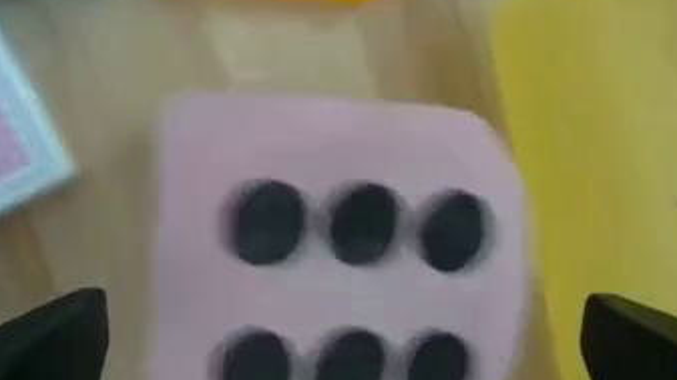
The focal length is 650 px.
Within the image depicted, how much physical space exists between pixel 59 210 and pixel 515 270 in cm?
12.7

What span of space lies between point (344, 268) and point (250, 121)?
34 millimetres

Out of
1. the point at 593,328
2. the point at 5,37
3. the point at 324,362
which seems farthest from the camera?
the point at 5,37

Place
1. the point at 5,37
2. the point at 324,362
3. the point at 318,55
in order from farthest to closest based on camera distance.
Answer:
the point at 318,55 > the point at 5,37 > the point at 324,362

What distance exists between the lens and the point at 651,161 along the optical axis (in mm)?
242

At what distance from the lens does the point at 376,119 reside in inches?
5.33

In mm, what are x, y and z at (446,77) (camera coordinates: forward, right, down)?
(217, 35, -36)

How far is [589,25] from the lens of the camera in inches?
9.05

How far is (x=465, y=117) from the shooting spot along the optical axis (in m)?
0.15

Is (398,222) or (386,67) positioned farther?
(386,67)

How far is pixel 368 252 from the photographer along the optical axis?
0.13 m

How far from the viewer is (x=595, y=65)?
232 millimetres

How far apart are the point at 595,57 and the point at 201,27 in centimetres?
13.4

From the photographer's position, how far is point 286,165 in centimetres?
12.5

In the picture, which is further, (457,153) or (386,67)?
(386,67)

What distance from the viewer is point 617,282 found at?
0.794 ft

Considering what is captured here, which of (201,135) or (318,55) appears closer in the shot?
(201,135)

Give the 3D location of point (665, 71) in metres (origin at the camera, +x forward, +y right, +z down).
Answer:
(0.240, 0.115, -0.042)

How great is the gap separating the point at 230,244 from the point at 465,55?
0.13m

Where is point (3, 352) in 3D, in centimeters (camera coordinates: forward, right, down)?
(7.6, -4.1, 2.0)

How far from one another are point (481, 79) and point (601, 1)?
0.169 feet

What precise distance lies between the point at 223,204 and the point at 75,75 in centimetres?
8.9

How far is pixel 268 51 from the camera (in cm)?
19.9
